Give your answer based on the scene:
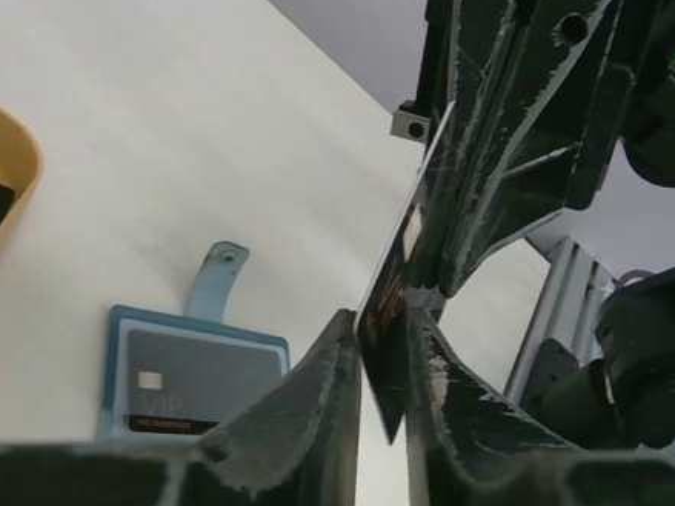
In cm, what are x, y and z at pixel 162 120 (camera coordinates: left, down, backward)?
(12.0, -9.2, -47.0)

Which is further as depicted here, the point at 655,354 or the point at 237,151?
the point at 237,151

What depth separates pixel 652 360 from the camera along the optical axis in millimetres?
384

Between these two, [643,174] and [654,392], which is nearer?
[643,174]

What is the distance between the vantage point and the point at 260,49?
23.92 inches

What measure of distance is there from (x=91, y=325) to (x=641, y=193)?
57.3cm

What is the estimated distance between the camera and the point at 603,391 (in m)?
0.436

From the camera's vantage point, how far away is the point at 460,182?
171 mm

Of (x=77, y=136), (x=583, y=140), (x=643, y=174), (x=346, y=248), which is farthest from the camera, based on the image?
(x=346, y=248)

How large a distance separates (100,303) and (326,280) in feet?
0.516

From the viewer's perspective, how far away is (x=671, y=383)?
383 mm

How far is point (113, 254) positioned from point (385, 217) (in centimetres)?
23.8

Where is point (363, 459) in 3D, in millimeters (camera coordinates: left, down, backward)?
(-16, 118, -381)

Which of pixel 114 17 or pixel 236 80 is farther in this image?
pixel 236 80

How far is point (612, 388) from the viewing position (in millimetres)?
404

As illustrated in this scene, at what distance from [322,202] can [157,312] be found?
0.615ft

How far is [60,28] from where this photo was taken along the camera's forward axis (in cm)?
47.0

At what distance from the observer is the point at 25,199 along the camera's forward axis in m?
0.316

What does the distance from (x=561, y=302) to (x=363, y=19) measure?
0.370 metres

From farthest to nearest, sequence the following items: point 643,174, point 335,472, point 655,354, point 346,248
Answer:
1. point 346,248
2. point 655,354
3. point 643,174
4. point 335,472

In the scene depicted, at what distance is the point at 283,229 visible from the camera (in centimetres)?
46.8

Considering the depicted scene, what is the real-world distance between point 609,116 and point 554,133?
19 mm

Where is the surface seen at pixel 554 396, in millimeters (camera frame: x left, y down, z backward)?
(-156, 103, -467)
